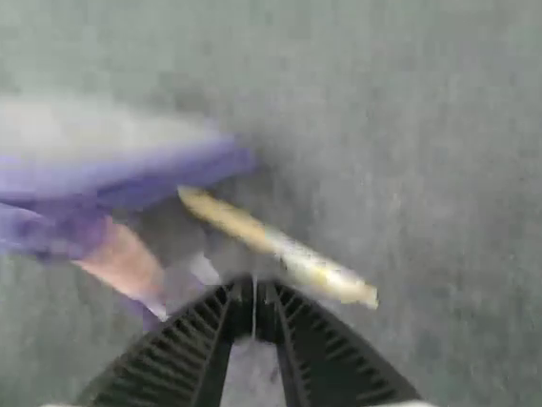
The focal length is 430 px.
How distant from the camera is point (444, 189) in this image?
28.9cm

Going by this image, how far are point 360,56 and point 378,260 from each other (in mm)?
160

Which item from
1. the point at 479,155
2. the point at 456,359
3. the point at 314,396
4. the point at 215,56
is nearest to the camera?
the point at 314,396

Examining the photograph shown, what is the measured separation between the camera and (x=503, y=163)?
0.294 meters

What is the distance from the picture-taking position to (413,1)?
34.8 centimetres

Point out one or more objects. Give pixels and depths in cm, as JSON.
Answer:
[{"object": "pale yellowish pen", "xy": [277, 250], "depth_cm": 27.6}]

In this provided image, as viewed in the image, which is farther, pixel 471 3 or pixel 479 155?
pixel 471 3

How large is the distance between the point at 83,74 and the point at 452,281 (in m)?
0.298

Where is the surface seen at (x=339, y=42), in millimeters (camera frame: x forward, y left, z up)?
(335, -53, 125)

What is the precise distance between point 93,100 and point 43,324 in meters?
0.157

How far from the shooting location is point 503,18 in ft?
1.115

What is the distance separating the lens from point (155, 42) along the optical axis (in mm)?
337

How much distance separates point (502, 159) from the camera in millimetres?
296

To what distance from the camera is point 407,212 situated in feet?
0.931

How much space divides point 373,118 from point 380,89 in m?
0.026

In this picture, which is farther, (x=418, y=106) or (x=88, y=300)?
(x=418, y=106)

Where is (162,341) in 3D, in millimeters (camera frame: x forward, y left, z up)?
(97, 24, -31)

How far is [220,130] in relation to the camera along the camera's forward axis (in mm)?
309
